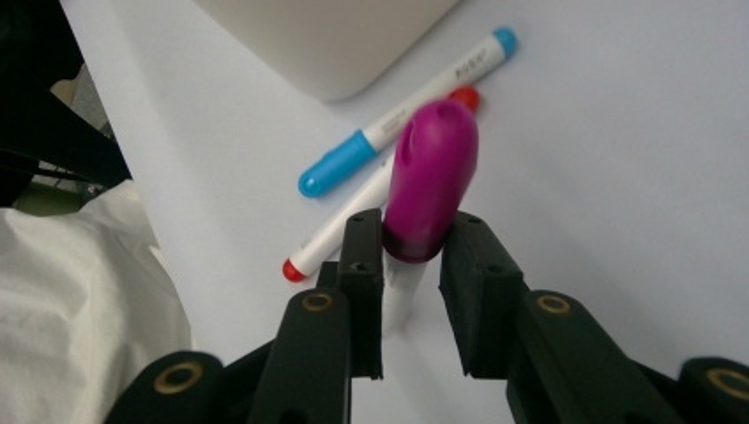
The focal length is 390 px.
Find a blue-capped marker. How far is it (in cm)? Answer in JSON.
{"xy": [345, 159], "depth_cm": 20.7}
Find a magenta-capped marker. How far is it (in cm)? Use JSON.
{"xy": [438, 143], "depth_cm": 7.3}
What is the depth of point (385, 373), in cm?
18.6
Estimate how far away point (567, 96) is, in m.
0.183
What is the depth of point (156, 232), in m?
0.266
